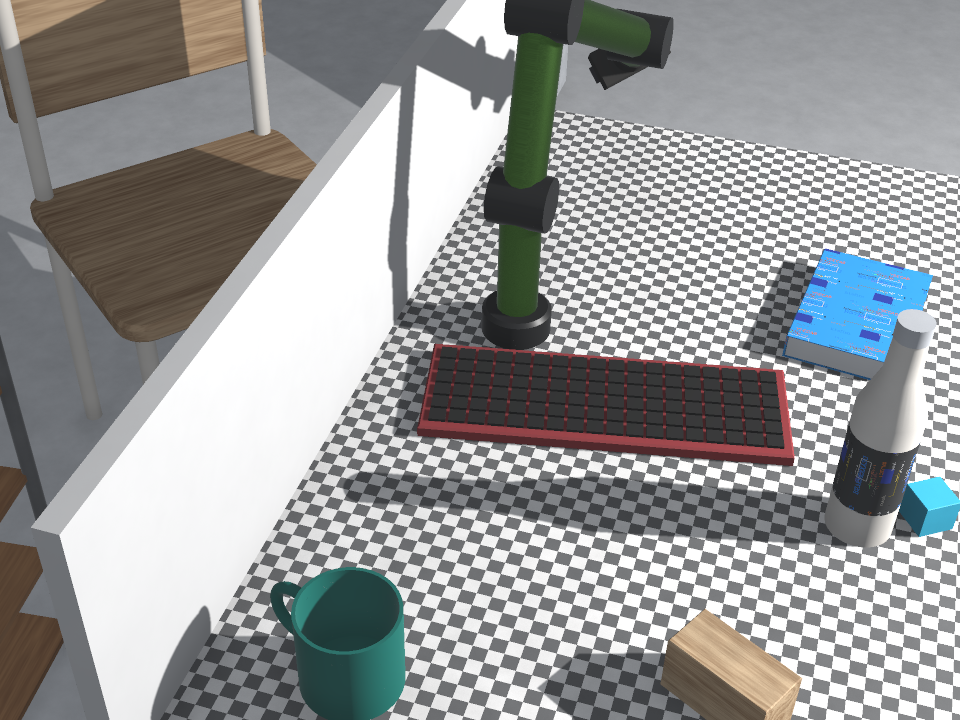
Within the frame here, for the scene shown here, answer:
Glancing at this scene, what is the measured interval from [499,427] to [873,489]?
0.35m

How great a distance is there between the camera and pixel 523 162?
124.4 cm

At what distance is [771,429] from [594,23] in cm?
42.5

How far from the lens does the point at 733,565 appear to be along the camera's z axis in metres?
1.14

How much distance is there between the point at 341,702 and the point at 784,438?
0.51m

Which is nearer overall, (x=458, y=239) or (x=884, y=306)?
(x=884, y=306)

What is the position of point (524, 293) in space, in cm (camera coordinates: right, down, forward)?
(4.5, -6.8, 133.0)

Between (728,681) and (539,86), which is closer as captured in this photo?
(728,681)

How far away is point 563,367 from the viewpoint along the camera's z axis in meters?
1.32

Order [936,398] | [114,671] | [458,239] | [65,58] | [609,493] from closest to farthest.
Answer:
1. [114,671]
2. [609,493]
3. [936,398]
4. [458,239]
5. [65,58]

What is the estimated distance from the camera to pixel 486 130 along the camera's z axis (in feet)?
5.27

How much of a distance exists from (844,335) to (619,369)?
0.790ft

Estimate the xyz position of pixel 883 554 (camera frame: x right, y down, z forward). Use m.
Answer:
(0.356, 0.172, 1.149)

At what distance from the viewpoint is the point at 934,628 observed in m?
1.09

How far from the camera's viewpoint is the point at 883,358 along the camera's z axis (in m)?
1.32

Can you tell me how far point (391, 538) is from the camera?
115.3cm

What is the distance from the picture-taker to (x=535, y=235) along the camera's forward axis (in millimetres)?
1291
